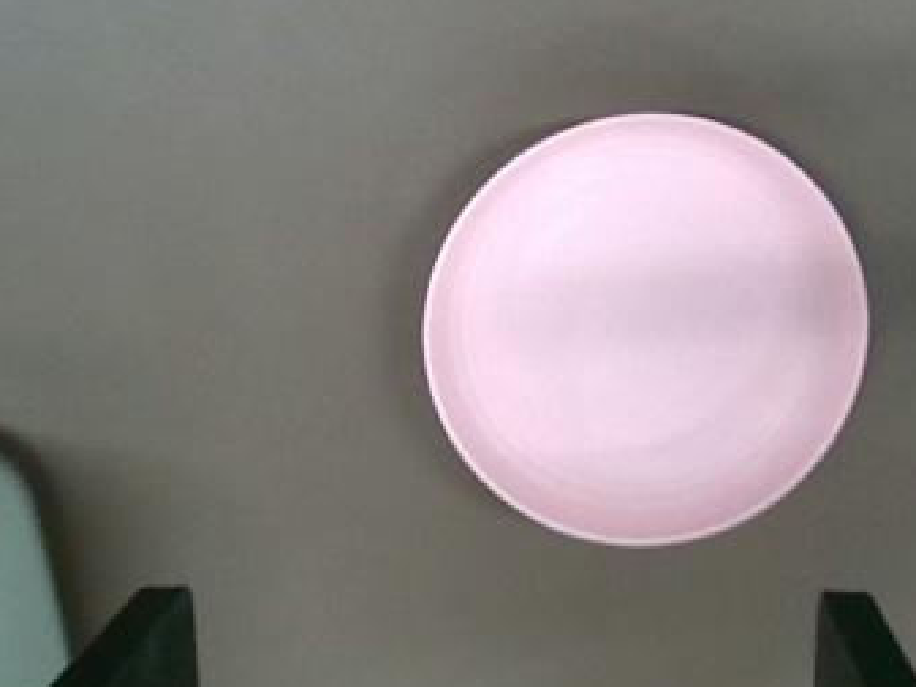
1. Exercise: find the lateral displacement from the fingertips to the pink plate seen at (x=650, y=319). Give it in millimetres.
Right by 47 mm.
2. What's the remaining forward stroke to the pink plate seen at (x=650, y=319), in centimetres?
32.8 cm.
